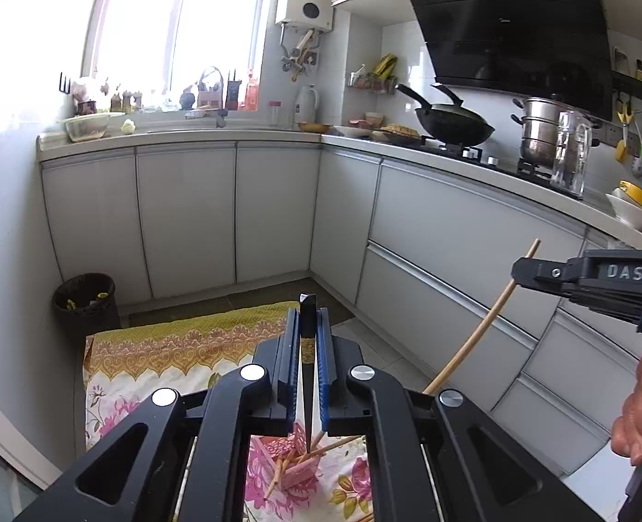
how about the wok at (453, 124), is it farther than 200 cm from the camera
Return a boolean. False
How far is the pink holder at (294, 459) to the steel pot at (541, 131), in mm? About 1033 mm
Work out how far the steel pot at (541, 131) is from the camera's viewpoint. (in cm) About 61.4 cm
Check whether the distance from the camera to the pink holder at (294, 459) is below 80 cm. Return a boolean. True
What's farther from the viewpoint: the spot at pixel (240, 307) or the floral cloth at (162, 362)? The spot at pixel (240, 307)
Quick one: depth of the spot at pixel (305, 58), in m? About 1.444 m
